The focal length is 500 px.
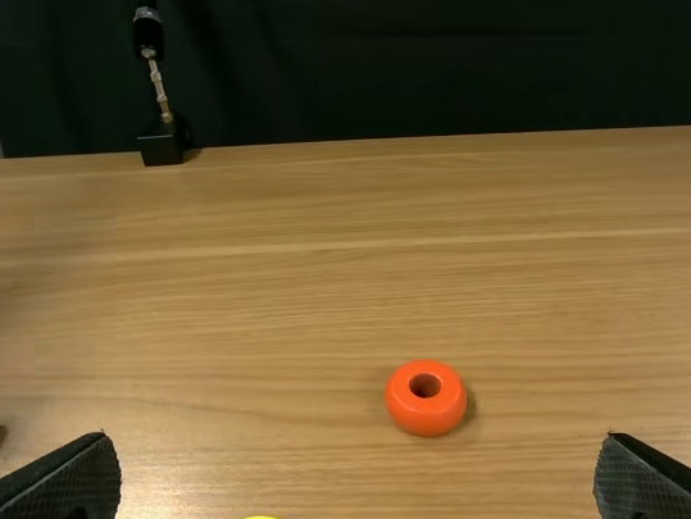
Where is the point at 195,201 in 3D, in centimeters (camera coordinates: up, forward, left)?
(5.7, 50.2, 14.9)

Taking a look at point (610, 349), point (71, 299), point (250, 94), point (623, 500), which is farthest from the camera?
point (250, 94)

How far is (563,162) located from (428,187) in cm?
15.4

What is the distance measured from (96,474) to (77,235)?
0.431 meters

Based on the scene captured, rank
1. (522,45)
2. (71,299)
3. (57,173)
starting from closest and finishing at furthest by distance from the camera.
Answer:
(71,299) → (57,173) → (522,45)

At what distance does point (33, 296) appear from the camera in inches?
15.26

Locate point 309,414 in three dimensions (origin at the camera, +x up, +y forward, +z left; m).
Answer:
(-0.087, 0.277, 0.020)

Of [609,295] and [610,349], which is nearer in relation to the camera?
[610,349]

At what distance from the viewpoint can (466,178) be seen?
507 millimetres

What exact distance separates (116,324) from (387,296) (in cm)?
19.4

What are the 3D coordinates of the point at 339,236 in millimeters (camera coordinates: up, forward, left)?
(20, 431, 5)

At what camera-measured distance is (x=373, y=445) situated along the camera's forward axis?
10.14 inches

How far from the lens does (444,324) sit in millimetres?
330

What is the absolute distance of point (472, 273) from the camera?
1.231 feet

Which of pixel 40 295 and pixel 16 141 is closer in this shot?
pixel 40 295

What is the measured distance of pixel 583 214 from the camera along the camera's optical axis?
435mm

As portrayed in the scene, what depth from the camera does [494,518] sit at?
0.221m

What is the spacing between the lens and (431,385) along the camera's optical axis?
270mm

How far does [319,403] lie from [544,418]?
0.124 m

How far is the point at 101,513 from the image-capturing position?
8.8cm

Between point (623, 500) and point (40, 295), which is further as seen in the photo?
point (40, 295)

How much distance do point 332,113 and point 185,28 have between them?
0.723ft

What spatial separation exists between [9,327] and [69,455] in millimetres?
341
